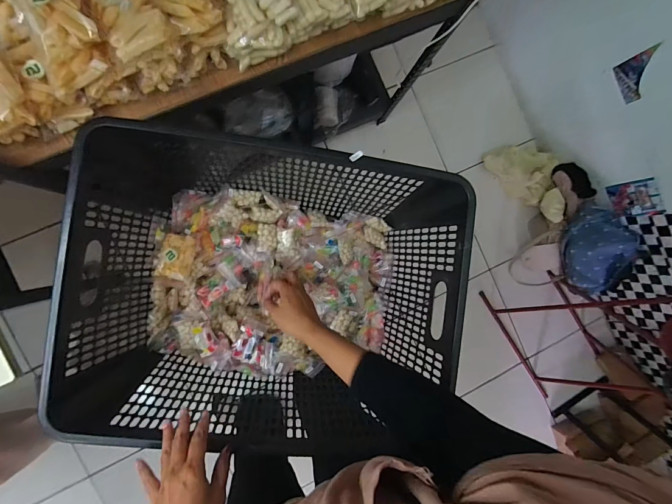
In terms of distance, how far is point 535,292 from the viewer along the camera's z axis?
1.408 meters

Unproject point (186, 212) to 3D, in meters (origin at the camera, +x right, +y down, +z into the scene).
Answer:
(-0.293, -0.078, 0.679)

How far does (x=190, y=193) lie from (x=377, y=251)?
402 millimetres

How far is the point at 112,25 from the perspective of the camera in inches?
17.99

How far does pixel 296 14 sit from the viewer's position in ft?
1.651

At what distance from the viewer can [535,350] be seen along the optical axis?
142.2 cm

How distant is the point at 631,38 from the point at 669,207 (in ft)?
1.733

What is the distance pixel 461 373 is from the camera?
1.650 meters

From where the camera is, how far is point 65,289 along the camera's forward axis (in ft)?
1.487

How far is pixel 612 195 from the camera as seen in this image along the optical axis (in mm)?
1189

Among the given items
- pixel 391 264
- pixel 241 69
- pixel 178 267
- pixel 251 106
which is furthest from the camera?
pixel 251 106

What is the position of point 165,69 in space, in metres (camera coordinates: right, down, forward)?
(-0.260, -0.278, 0.526)

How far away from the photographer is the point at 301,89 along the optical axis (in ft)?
3.294

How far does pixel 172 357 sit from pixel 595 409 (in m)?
1.682

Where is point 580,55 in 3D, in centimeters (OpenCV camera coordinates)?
(83.9, -67.6, 118.8)

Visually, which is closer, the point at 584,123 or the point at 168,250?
the point at 168,250

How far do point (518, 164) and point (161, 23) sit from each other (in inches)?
48.62

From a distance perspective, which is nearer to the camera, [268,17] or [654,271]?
[268,17]

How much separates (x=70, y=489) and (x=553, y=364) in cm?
203.9

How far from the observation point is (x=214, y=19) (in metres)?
0.489

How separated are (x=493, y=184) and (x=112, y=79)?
1.323 m

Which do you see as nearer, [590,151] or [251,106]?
[251,106]

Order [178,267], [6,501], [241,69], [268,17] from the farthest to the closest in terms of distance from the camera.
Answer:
[6,501] → [178,267] → [241,69] → [268,17]
